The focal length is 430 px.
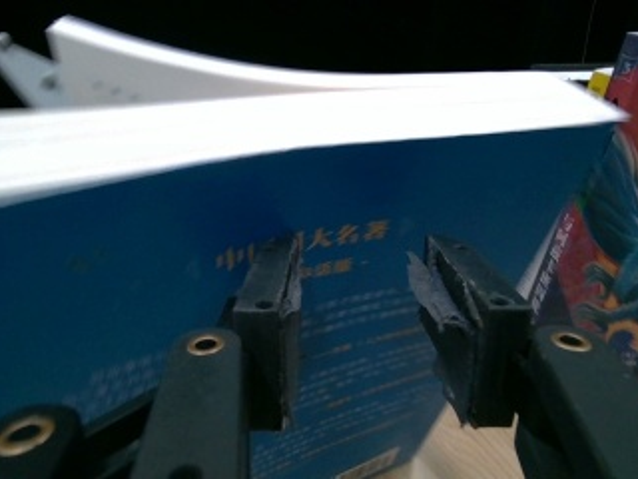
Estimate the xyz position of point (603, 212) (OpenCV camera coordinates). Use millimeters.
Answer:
(152, -14, 228)

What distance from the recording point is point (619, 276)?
250mm

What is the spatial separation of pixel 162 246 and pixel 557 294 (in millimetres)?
238

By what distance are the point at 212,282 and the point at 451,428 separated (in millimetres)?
244

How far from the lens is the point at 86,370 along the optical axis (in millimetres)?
113

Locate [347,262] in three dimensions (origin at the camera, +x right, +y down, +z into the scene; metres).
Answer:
(0.009, 0.007, 0.133)

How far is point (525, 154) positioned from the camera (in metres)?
0.14

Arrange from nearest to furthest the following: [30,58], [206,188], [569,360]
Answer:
[569,360] → [206,188] → [30,58]

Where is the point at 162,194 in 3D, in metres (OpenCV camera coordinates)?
(-0.034, -0.010, 0.095)

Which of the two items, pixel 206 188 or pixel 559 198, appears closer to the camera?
pixel 206 188

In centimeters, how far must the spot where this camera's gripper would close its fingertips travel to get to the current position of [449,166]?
4.2

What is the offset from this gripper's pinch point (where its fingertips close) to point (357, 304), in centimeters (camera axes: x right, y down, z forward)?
(0.3, 1.5, 3.5)

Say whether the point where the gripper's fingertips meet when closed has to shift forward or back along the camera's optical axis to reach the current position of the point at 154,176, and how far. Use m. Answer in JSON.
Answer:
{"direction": "back", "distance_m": 0.020}

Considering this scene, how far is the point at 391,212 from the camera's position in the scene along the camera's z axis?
12.8cm

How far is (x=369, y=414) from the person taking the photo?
0.670 ft

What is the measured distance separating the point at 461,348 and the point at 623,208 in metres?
0.21

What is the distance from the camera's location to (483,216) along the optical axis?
0.15m

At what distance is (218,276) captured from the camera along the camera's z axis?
0.377 feet

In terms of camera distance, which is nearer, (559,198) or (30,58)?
(559,198)

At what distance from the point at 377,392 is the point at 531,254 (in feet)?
0.29

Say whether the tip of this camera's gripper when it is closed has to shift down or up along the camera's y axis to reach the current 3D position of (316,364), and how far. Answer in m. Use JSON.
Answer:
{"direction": "down", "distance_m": 0.039}

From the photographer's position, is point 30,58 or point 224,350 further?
point 30,58

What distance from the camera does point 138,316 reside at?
111 mm

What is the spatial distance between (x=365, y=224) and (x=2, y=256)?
87 mm

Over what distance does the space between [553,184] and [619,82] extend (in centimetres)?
9.1

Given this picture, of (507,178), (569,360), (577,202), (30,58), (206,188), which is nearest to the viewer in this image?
(569,360)

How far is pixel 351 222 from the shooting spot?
0.406ft
